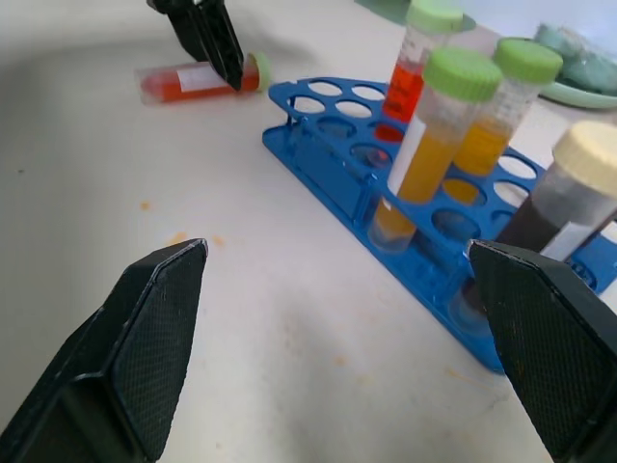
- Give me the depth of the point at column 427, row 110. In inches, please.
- 7.5 in
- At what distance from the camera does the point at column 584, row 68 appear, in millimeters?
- 483 mm
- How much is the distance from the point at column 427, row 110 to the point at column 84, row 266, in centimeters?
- 20.3 cm
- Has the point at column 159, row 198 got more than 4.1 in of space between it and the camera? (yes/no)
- Yes
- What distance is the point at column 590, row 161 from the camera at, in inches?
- 5.5 in
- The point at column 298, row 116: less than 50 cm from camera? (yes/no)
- Yes
